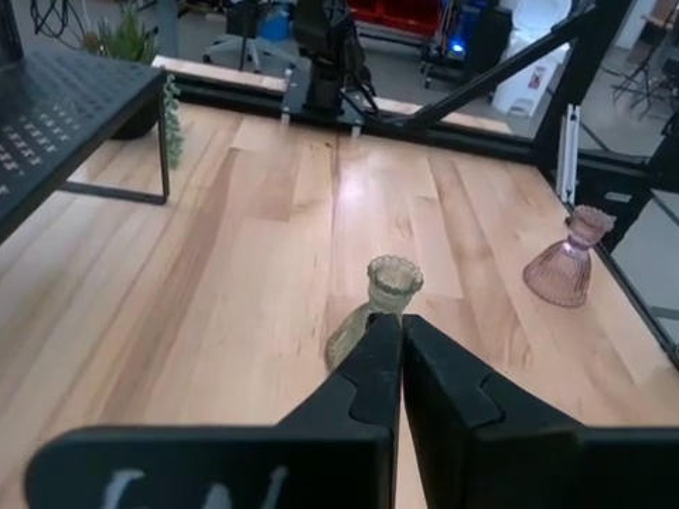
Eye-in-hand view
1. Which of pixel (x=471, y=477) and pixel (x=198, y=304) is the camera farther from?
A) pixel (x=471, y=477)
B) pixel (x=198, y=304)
B
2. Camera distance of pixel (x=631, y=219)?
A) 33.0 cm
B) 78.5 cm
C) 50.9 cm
B
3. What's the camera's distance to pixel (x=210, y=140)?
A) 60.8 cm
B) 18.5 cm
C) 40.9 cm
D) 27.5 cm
A
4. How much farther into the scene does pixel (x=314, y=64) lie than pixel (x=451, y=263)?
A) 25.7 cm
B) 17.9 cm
B
